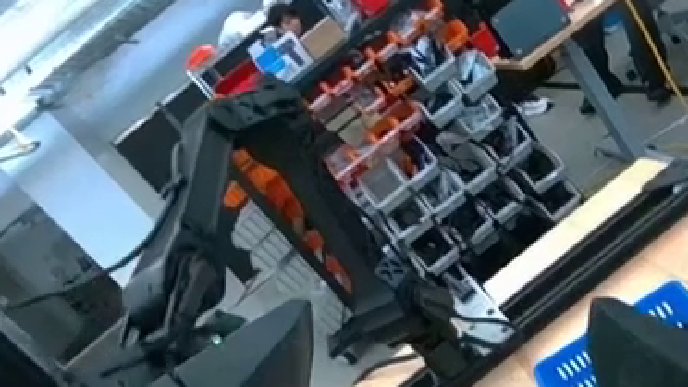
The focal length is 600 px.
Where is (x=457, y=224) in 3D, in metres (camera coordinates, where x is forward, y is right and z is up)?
(2.333, 0.451, -0.125)

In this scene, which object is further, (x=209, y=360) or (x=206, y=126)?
(x=206, y=126)

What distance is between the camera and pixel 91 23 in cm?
456.7

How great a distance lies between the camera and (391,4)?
7.168ft

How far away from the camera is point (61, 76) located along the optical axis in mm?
4891

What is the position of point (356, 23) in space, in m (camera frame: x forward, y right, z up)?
(2.203, 0.048, 0.616)

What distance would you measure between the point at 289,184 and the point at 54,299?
203.17 inches

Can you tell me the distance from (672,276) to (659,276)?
0.016 meters

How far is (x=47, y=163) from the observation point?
5.063 m

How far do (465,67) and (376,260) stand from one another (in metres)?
1.696

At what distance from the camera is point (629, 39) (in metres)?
3.233

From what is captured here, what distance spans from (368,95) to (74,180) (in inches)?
143.15

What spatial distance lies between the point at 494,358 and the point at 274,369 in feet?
2.163

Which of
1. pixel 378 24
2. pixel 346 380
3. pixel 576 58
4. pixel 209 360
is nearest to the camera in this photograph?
pixel 209 360

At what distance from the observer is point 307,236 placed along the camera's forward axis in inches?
109.65

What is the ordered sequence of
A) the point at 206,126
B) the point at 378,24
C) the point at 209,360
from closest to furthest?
the point at 209,360 → the point at 206,126 → the point at 378,24

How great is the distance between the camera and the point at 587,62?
2506mm

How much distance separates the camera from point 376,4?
222.1cm

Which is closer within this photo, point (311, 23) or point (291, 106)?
point (291, 106)

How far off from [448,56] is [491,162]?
430mm

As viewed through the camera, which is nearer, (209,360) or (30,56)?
(209,360)

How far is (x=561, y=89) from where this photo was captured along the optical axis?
388.1 centimetres

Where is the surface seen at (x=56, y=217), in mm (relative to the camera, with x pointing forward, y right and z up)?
(5127, -2373, -206)
